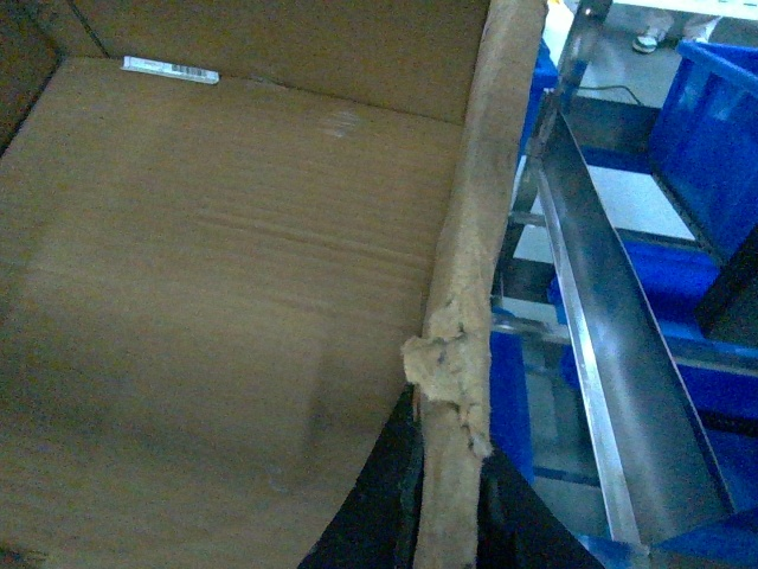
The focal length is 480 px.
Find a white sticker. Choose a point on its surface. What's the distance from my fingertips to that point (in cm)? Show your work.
Where the fingertips would meet: pixel (429, 400), depth ≈ 10.1 cm
White sticker: pixel (173, 69), depth ≈ 32.1 cm
Ahead = object depth − fingertip depth = 32.1 − 10.1 = 22.0 cm
Right of the fingertips ≈ -15.4 cm
Down from the fingertips ≈ -17.5 cm
Total distance = √(ahead² + right² + down²) = √(22.0² + (-15.4)² + (-17.5)²) = 32.1 cm
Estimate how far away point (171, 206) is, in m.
0.28
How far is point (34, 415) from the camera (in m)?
0.23
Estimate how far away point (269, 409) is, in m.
0.23
